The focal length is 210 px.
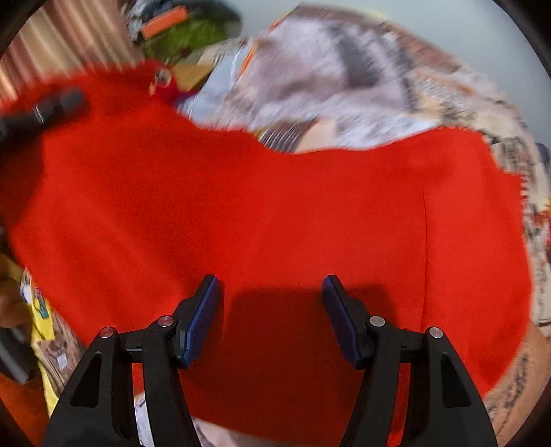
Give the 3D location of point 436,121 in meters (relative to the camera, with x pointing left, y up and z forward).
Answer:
(-0.253, 0.159, 0.214)

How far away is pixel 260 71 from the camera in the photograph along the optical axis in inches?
11.47

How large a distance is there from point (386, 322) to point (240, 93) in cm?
37.5

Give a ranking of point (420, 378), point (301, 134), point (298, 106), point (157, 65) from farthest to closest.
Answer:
point (157, 65), point (298, 106), point (301, 134), point (420, 378)

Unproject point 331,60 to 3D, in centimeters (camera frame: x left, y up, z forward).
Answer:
(-10.0, 26.6, 25.0)

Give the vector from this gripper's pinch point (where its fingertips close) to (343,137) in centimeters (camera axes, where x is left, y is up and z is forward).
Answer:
(-8.6, 14.2, 9.1)

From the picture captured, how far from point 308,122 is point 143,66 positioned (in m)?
0.422

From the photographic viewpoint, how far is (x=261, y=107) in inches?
12.65

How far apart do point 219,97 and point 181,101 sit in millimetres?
145

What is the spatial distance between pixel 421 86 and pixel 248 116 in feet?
1.089

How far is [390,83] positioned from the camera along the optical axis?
0.247 meters

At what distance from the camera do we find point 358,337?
6.8 cm

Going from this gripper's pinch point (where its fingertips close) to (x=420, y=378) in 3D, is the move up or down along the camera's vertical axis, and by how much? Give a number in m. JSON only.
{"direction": "down", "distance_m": 0.020}

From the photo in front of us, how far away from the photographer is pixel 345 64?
249 mm

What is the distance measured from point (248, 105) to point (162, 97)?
216mm

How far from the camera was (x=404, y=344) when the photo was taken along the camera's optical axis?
0.200 feet

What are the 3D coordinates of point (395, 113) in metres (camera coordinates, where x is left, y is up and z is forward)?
(-0.204, 0.182, 0.259)

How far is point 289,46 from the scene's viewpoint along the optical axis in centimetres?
24.8

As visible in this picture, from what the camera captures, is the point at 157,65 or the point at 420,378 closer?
the point at 420,378

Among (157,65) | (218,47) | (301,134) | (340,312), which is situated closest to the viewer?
(340,312)

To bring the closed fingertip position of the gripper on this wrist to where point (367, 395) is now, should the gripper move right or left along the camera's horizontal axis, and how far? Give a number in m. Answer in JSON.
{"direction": "right", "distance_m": 0.027}

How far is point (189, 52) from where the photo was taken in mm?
711

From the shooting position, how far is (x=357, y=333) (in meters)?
0.070

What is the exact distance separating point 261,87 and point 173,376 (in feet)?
1.259

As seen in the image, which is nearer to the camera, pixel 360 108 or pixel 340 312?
pixel 340 312

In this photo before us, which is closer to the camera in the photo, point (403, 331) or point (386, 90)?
point (403, 331)

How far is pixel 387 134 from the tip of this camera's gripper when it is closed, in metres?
0.206
